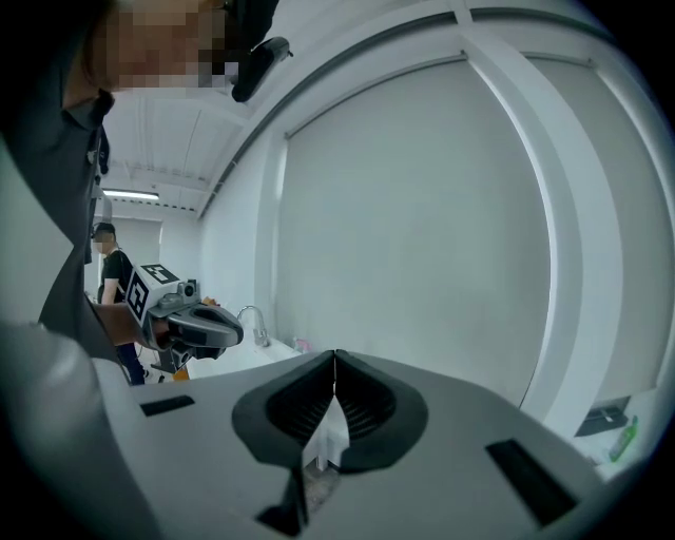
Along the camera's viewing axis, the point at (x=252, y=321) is 44.3 inches out.
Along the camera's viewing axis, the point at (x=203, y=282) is 107.6 inches out.
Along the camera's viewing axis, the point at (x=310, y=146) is 40.6 inches out.
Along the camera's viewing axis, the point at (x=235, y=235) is 54.8 inches out.
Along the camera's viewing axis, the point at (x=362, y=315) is 29.9 inches out.
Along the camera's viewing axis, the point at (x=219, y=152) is 61.1 inches out.
